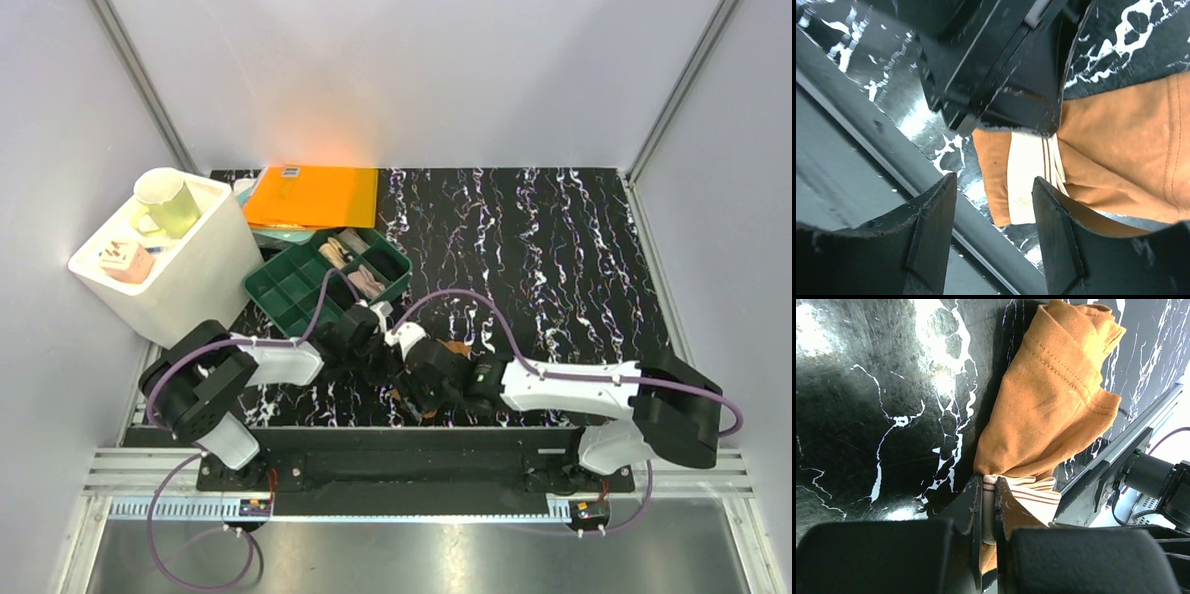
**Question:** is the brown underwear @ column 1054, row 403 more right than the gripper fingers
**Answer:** Yes.

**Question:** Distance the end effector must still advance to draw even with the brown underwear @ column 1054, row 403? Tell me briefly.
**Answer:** Estimated 2.3 cm.

